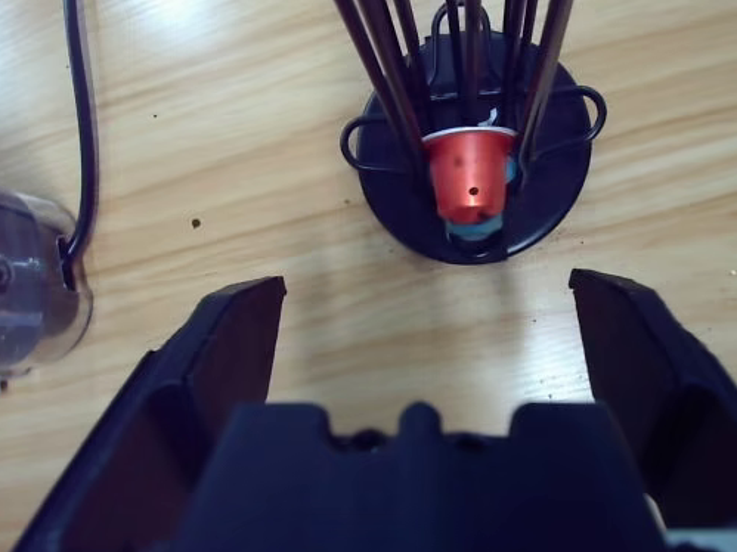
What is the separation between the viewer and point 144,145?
26.0cm

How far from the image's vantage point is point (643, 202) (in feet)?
0.641

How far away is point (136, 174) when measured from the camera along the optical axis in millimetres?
260

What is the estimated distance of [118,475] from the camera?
0.065 meters

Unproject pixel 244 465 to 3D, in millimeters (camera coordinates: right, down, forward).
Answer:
(-15, 23, 54)

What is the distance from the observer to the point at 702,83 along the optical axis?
0.633ft

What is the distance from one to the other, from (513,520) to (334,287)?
7.42 inches

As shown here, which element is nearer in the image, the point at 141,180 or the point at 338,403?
the point at 338,403

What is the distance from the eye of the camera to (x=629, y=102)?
200mm

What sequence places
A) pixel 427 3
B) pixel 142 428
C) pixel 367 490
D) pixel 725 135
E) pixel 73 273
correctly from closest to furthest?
pixel 367 490 → pixel 142 428 → pixel 725 135 → pixel 427 3 → pixel 73 273

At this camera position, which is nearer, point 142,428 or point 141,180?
point 142,428

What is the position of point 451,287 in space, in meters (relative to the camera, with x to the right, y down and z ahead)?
(0.041, 0.005, 0.214)

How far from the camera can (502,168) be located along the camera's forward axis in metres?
0.151

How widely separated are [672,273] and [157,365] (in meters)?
0.209

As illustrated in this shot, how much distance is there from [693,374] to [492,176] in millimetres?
96

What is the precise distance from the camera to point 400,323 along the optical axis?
218 mm

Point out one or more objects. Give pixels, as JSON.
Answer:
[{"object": "black wire capsule holder", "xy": [473, 185]}]

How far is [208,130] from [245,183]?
0.037 meters
